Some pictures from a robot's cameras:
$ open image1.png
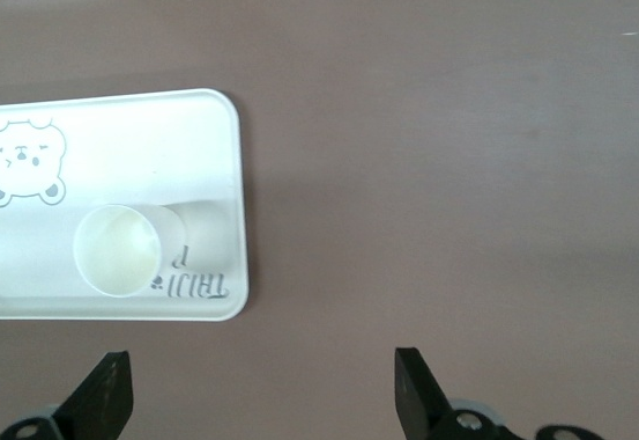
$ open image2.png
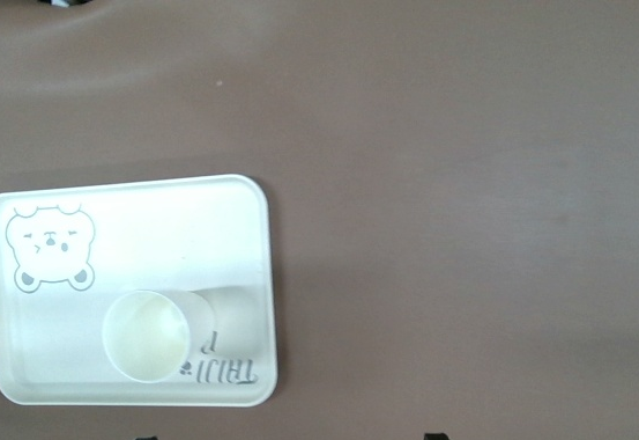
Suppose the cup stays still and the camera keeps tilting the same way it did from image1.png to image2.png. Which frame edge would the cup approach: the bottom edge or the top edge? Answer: The bottom edge
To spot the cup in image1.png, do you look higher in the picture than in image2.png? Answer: Yes
